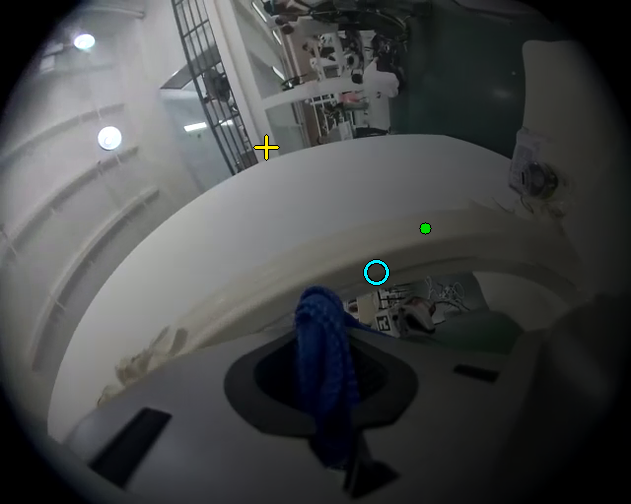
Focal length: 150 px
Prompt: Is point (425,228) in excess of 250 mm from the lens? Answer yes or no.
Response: No.

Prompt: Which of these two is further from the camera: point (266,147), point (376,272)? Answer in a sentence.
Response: Depth comparison of point (266,147) and point (376,272): the farther is point (266,147).

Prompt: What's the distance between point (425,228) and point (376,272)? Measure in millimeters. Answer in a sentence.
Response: The actual distance between point (425,228) and point (376,272) is close to 60 mm.

